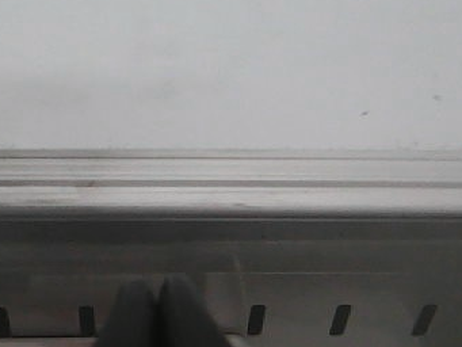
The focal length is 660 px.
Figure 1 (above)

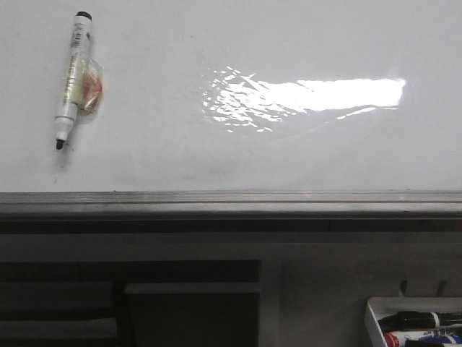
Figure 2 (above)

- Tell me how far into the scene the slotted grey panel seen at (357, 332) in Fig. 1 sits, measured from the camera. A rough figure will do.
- 326 mm
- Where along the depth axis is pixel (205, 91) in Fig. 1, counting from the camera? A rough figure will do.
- 200 mm
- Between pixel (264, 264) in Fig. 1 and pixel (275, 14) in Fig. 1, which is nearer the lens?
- pixel (275, 14) in Fig. 1
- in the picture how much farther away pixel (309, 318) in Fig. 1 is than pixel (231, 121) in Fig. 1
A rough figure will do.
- 116 mm
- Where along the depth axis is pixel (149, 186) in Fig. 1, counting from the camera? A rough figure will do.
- 193 mm
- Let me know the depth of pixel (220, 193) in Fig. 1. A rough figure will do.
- 194 mm
